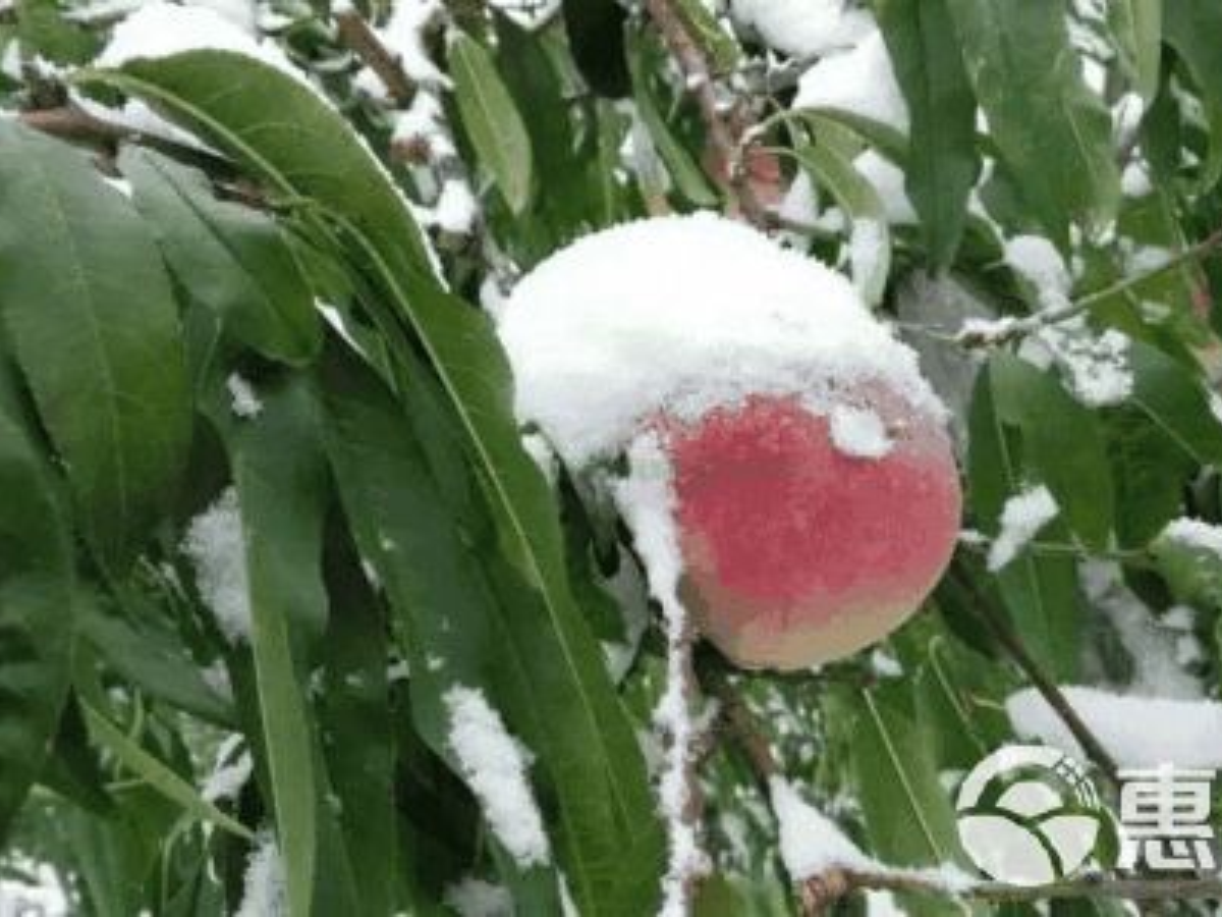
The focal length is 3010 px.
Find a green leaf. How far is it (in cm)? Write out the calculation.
Location: (87, 328)
Opposite edges: (25, 129), (148, 527)
Span in pixels = sqrt((148 - 25)^2 + (527 - 129)^2) = 417 px
Actual span: about 8.4 cm
Depth = focal length * actual span / span in pixels = 3010 * 8.4 / 417 = 60.6 cm
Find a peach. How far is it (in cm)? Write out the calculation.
Location: (808, 527)
Opposite edges: (682, 557), (957, 487)
Span in pixels = sqrt((957 - 682)^2 + (557 - 487)^2) = 284 px
Actual span: about 7.2 cm
Depth = focal length * actual span / span in pixels = 3010 * 7.2 / 284 = 76.3 cm
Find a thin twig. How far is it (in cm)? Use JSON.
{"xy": [1092, 298], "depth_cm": 79.1}
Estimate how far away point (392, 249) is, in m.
0.665
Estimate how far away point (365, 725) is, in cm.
67.9
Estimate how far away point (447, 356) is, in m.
0.671
